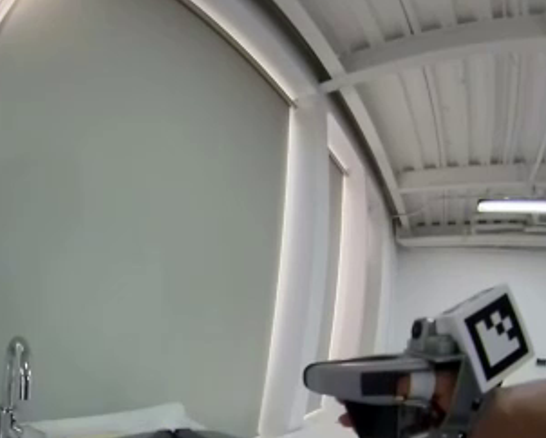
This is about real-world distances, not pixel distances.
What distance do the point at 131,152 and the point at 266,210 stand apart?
2.656 ft

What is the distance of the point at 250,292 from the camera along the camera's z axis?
1.265 meters

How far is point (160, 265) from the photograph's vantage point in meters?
0.819

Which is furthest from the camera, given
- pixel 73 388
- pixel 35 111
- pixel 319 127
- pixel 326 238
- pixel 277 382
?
pixel 319 127

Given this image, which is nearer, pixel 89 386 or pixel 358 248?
pixel 89 386

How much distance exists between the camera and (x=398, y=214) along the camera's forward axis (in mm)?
4058

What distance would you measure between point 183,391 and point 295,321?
784mm

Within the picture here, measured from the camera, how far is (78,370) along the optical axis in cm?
50.1

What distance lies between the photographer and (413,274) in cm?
421.6

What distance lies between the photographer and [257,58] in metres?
1.663

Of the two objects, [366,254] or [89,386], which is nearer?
[89,386]

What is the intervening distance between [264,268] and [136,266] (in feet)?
2.503

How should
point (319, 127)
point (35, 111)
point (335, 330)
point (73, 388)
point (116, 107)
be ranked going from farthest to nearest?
1. point (335, 330)
2. point (319, 127)
3. point (116, 107)
4. point (35, 111)
5. point (73, 388)

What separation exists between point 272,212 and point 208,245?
56.4 centimetres

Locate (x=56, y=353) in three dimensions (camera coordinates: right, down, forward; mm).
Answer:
(-519, 315, 464)

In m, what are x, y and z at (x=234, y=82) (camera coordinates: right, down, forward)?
(-0.160, -0.706, 1.426)

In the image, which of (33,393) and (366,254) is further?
(366,254)

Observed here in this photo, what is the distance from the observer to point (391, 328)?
12.984 feet

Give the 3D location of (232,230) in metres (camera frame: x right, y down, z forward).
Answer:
(-0.171, 0.048, 1.198)

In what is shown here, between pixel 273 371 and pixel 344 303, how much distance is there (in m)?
1.268

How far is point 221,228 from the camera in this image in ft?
3.715

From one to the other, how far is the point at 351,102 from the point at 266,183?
1.197 m

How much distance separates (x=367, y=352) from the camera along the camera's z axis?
2.982 m
